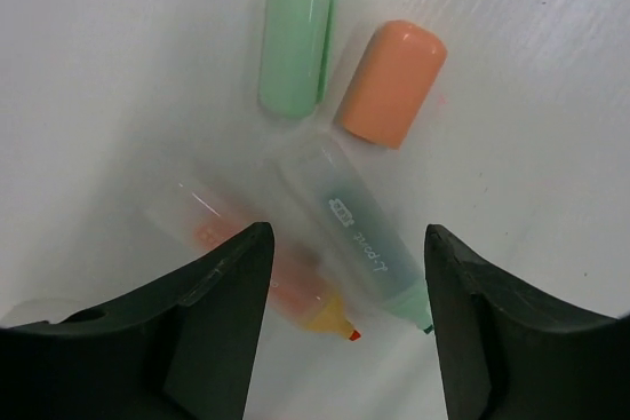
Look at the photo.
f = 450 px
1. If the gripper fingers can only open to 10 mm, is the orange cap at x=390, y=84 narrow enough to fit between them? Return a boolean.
False
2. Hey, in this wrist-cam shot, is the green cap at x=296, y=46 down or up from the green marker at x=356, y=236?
up
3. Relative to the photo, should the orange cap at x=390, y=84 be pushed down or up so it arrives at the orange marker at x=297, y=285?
down
